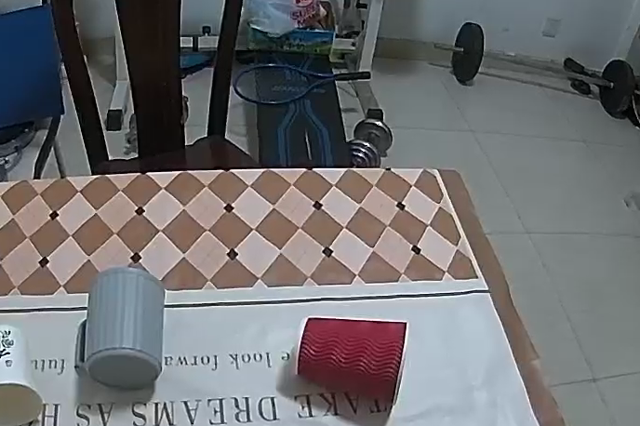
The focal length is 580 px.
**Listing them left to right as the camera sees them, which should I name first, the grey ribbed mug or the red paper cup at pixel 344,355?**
the grey ribbed mug

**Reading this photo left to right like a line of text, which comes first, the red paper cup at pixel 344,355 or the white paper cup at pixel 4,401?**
the white paper cup

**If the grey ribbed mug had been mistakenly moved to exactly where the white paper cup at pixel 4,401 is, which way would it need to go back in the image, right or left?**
right

